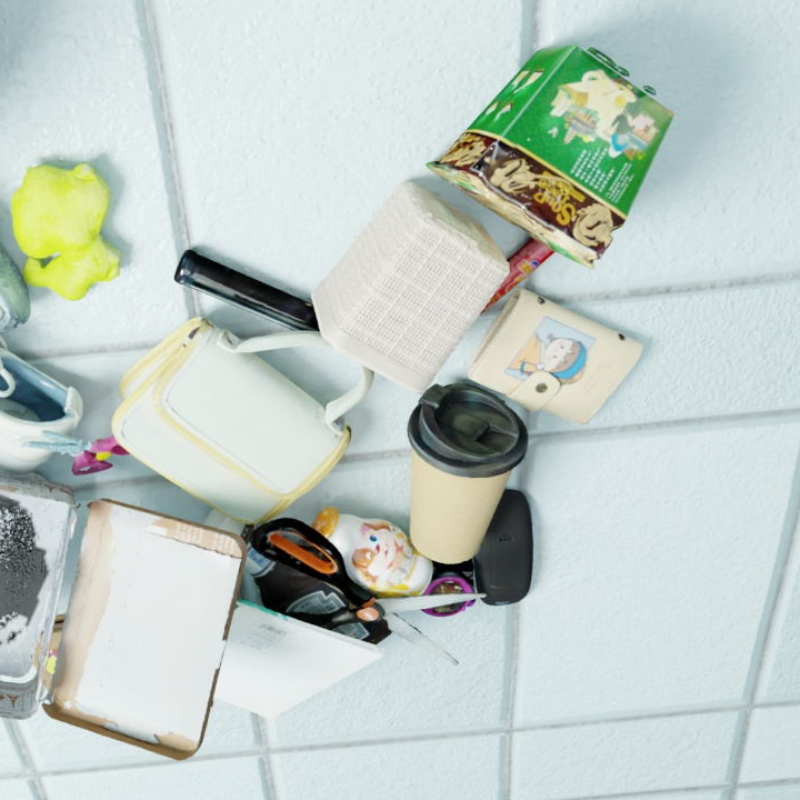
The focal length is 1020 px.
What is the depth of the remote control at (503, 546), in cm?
90.4
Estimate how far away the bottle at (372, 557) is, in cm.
87.2
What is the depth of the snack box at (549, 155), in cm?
65.9
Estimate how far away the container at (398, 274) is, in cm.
71.9
